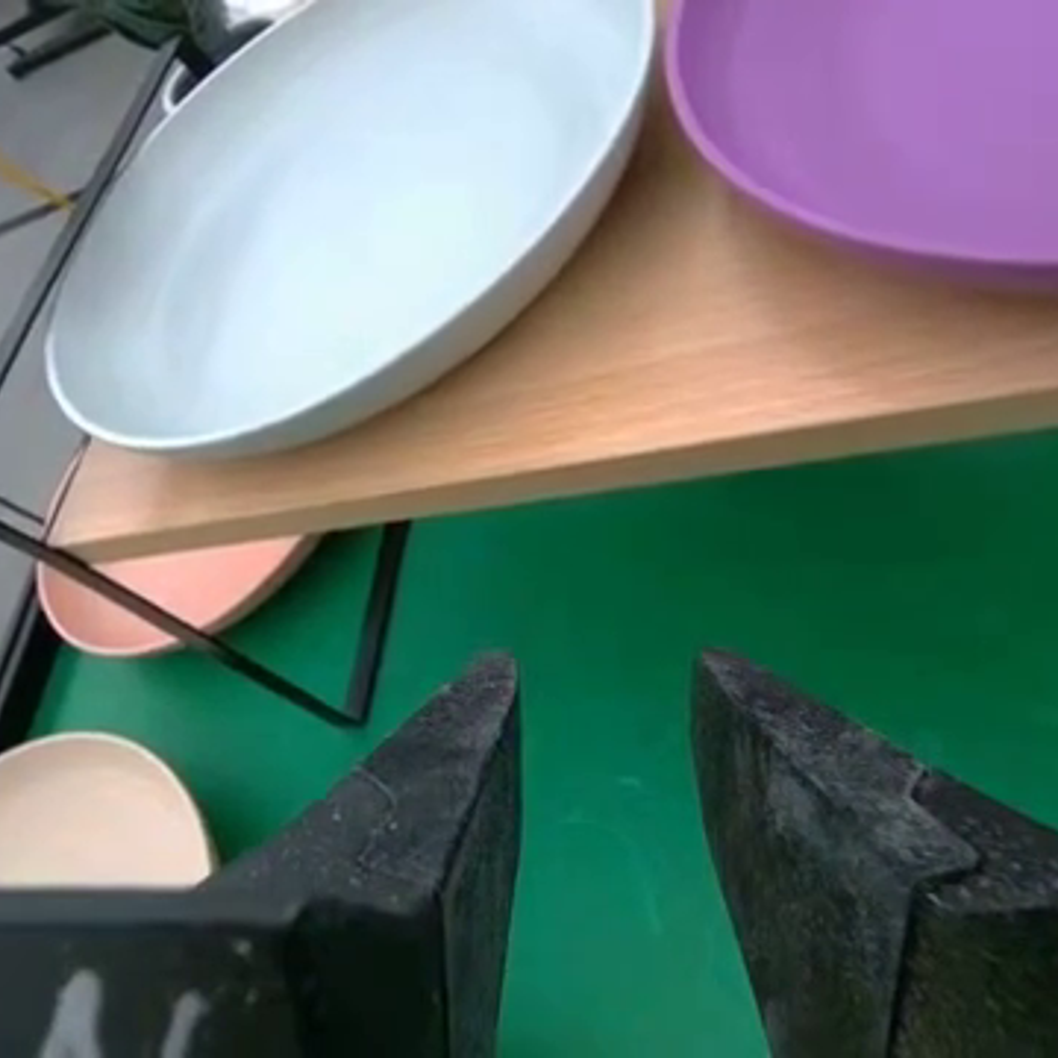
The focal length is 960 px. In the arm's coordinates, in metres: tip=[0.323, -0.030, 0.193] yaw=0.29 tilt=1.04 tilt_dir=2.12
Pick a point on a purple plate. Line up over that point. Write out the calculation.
Purple plate: pixel (1053, 145)
Going straight down, the gripper lands at: (858, 1012)
Gap right in the image ≈ 0.087 m
Gap up in the image ≈ 0.128 m
Image right, in the arm's axes = (cos(yaw), sin(yaw)) = (cos(0.29), sin(0.29)) = (0.958, 0.286)
Image up, in the arm's axes = (-sin(yaw), cos(yaw)) = (-0.286, 0.958)
Move = gap right × image right + gap up × image up = 0.087 × (0.958, 0.286) + 0.128 × (-0.286, 0.958) = (0.047, 0.148) m
Goal = tip + move = (0.323, -0.030) + (0.047, 0.148) = (0.370, 0.118) m
Distance to move = √(0.047² + 0.148²) = 0.155 m
Already lined up (within 0.02 m)? 0.155 ≥ 0.02, so no
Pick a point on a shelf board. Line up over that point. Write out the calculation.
Shelf board: pixel (721, 351)
Going straight down, the gripper lands at: (858, 1012)
Gap right in the image ≈ 0.014 m, after correcting for the viewing angle (in raw pixels, the point is left of the landing spot)
Gap up in the image ≈ 0.102 m
Image right, in the arm's axes = (cos(yaw), sin(yaw)) = (cos(0.29), sin(0.29)) = (0.958, 0.286)
Image up, in the arm's axes = (-sin(yaw), cos(yaw)) = (-0.286, 0.958)
Move = gap right × image right + gap up × image up = 0.014 × (0.958, 0.286) + 0.102 × (-0.286, 0.958) = (-0.016, 0.102) m
Goal = tip + move = (0.323, -0.030) + (-0.016, 0.102) = (0.307, 0.072) m
Distance to move = √((-0.016)² + 0.102²) = 0.103 m
Already lined up (within 0.02 m)? 0.103 ≥ 0.02, so no
